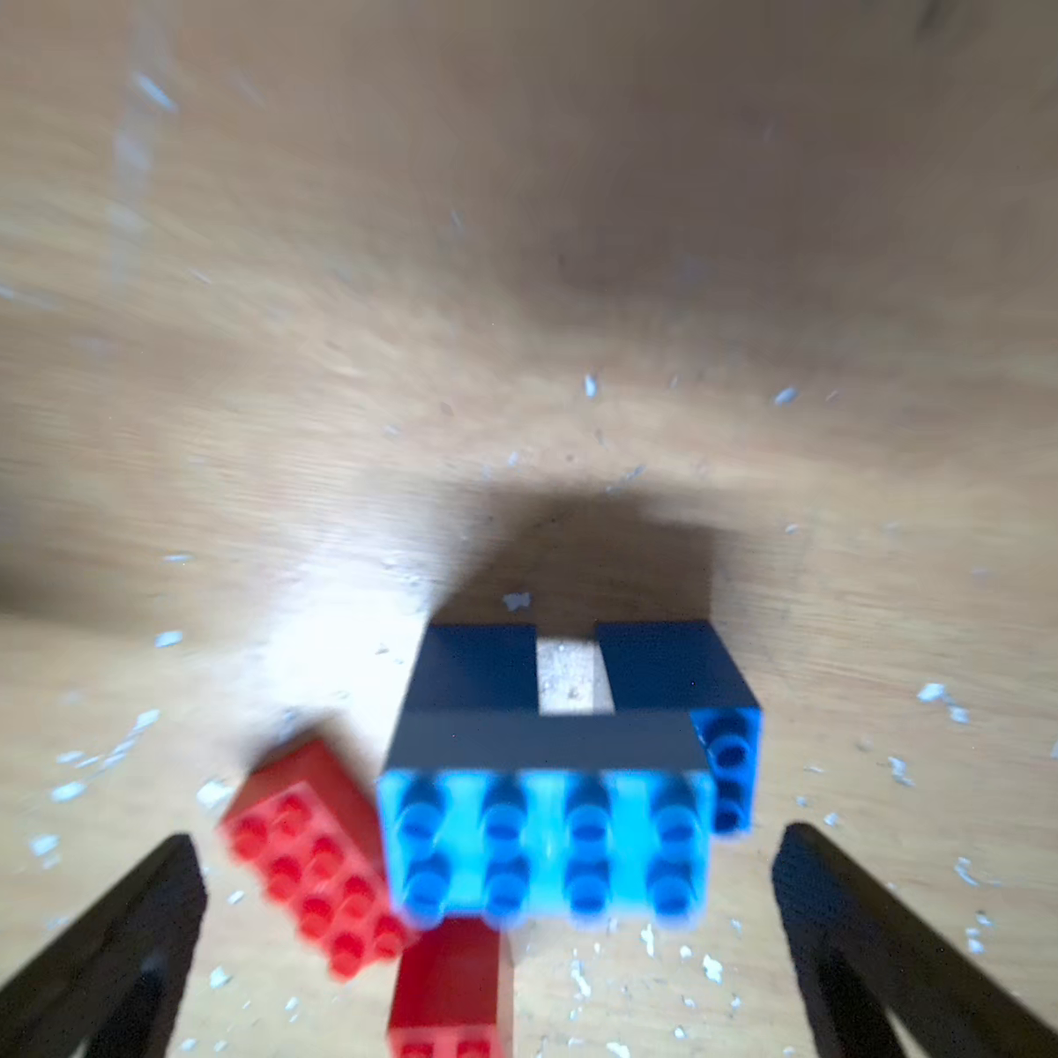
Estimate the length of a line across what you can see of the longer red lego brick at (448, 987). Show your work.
Physical size ≈ 3.4 cm
Opposite edges: (396, 987), (511, 987)
Apparent size = 511 − 396 = 115 px
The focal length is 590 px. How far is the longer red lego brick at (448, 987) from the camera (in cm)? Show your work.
Distance = focal length × physical size ÷ apparent size = 590 × 3.4 ÷ 115 = 17.4 cm
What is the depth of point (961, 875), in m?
0.181
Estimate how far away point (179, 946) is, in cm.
9.0
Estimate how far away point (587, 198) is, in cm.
13.3
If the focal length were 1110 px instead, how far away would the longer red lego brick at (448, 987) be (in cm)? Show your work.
Distance = focal length × physical size ÷ apparent size = 1110 × 3.4 ÷ 115 = 32.8 cm
